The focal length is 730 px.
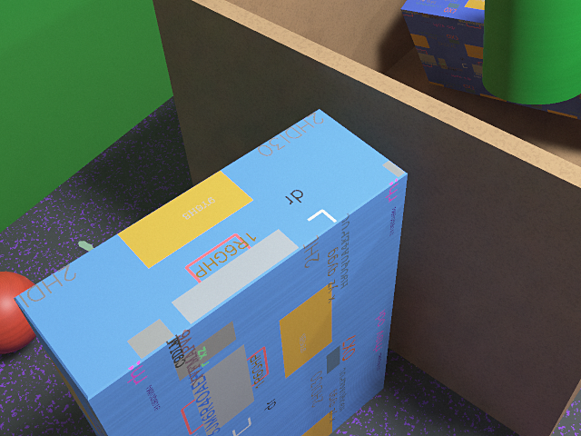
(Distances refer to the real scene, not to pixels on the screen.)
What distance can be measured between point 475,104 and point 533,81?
185 millimetres

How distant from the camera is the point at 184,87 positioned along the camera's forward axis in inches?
18.43

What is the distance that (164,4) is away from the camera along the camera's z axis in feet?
1.389

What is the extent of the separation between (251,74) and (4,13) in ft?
1.315

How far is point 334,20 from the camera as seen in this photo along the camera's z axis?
576 millimetres

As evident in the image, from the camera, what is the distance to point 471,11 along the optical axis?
0.568 meters

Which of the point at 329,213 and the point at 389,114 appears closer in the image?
the point at 329,213

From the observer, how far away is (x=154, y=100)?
93.4 cm

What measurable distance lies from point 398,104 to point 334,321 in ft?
0.366

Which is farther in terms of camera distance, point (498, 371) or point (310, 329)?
point (498, 371)

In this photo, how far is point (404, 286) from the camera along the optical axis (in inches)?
17.39

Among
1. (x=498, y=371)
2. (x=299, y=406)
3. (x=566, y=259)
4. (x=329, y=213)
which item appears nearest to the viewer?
(x=329, y=213)

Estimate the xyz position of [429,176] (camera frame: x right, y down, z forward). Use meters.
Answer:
(0.069, -0.021, 0.361)

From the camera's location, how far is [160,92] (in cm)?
93.6

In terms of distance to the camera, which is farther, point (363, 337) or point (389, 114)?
point (363, 337)

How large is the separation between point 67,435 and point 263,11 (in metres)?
0.312

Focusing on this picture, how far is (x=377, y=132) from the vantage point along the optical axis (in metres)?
0.367

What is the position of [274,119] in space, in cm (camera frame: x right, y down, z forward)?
(-0.9, -5.7, 42.2)

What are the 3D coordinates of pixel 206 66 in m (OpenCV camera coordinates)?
(-0.050, -0.091, 0.435)

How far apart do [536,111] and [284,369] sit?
1.317ft

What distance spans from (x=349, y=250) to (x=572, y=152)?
360 millimetres

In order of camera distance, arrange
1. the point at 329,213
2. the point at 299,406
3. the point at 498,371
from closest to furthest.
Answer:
the point at 329,213 → the point at 299,406 → the point at 498,371

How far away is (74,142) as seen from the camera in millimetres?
852
